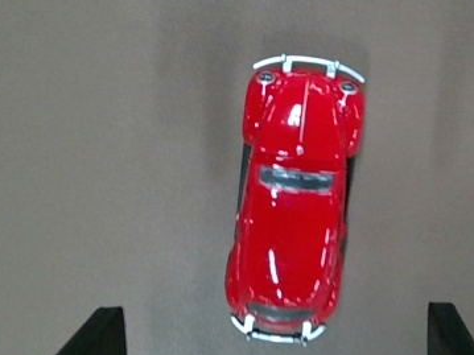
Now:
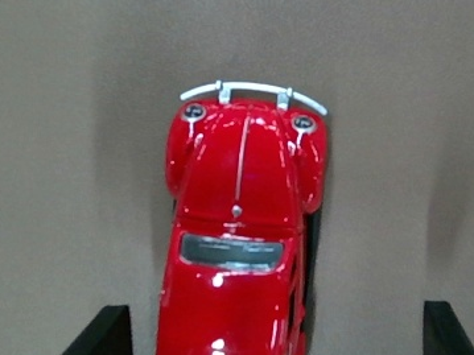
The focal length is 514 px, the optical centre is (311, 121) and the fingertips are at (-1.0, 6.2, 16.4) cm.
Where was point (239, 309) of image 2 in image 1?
[300, 222]
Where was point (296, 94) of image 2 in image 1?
[341, 66]
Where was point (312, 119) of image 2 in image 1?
[354, 85]
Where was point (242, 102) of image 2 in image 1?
[301, 71]
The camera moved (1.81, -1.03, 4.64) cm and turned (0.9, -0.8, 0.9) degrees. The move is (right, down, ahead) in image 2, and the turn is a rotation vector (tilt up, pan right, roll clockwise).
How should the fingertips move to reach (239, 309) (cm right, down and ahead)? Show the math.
In image 1: (300, 222)
Lens distortion: small
Without the rotation = (300, 222) rotated by (-0.9, 0.8, -0.9) degrees = (309, 230)
Parallax in y = 230 − 309 = -79 px
Pixels from centre = 230 − 121 = 109 px
Depth = (focal length × move down − pixels from centre × move ahead) ÷ parallax = (514 × (-1.03) − 109 × 4.64) ÷ (-79) = (-529.42 − 505.76) ÷ (-79) = -1035.18 ÷ (-79) = 13.1 cm
Right of the camera = (x − centre x) × depth ÷ focal length = (239 − 311) × 13.1 ÷ 514 = -1.8 cm
Down from the camera = (y − centre y) × depth ÷ focal length = (309 − 121) × 13.1 ÷ 514 = 4.8 cm
Offset = (right, down, depth) − fingertips = (-1.8, 4.8, 13.1) − (-1.0, 6.2, 16.4) = (-0.8, -1.4, -3.3) cm
Between the fingers? maybe
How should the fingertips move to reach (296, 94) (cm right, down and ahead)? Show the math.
In image 1: (341, 66)
Lens distortion: small
Without the rotation = (341, 66) rotated by (-0.9, 0.8, -0.9) degrees = (347, 74)
Parallax in x = 347 − 296 = 51 px
Pixels from centre = 347 − 311 = 36 px
Depth = (focal length × move right − pixels from centre × move ahead) ÷ parallax = (514 × 1.81 − 36 × 4.64) ÷ 51 = (930.34 − 167.04) ÷ 51 = 763.3 ÷ 51 = 15.0 cm
Right of the camera = (x − centre x) × depth ÷ focal length = (296 − 311) × 15.0 ÷ 514 = -0.4 cm
Down from the camera = (y − centre y) × depth ÷ focal length = (94 − 121) × 15.0 ÷ 514 = -0.8 cm
Offset = (right, down, depth) − fingertips = (-0.4, -0.8, 15.0) − (-1.0, 6.2, 16.4) = (0.6, -7.0, -1.4) cm
Between the fingers? no
